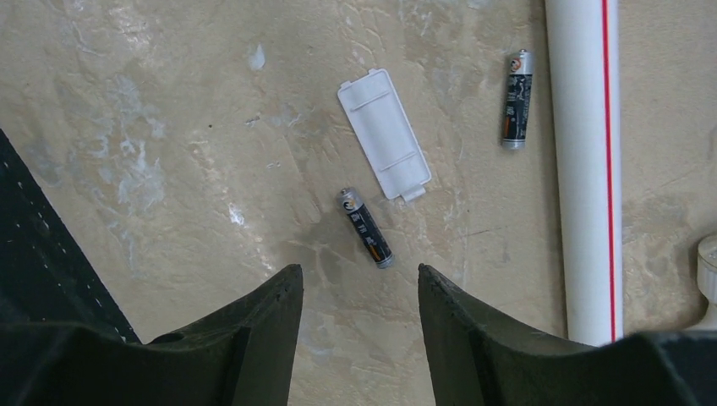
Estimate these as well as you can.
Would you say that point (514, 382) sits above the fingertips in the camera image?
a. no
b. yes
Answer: a. no
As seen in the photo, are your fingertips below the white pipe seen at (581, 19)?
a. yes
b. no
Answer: a. yes
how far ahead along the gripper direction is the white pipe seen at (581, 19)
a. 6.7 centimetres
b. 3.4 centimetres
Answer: a. 6.7 centimetres
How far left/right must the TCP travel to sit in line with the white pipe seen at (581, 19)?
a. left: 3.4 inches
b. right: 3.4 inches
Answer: b. right: 3.4 inches
